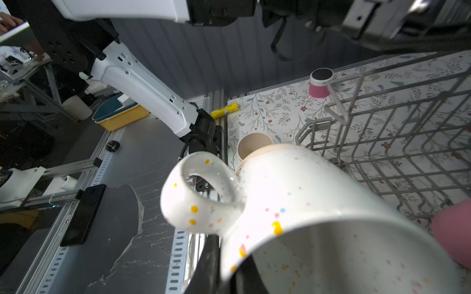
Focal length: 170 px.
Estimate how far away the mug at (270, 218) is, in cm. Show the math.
Real span: about 8.8 cm
Endpoints: (165, 218), (406, 218)
Span in pixels = 406 - 165 = 241 px
Distance = focal length * real span / span in pixels = 170 * 8.8 / 241 = 6.2 cm
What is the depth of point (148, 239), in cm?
40.9
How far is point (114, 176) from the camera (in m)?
0.58
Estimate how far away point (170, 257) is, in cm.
37.1
